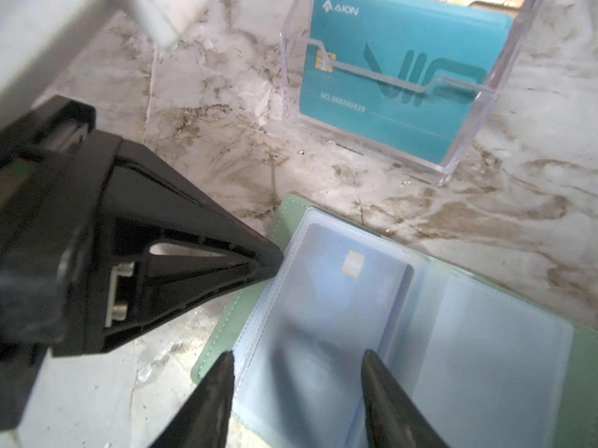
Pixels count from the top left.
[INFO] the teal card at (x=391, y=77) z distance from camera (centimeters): 11.2
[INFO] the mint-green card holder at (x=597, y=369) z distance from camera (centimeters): 10.2
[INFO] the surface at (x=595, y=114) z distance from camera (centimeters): 13.2
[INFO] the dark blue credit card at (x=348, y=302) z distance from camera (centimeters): 12.1
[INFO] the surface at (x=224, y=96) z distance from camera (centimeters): 18.0
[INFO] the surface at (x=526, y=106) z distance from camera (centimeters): 14.0
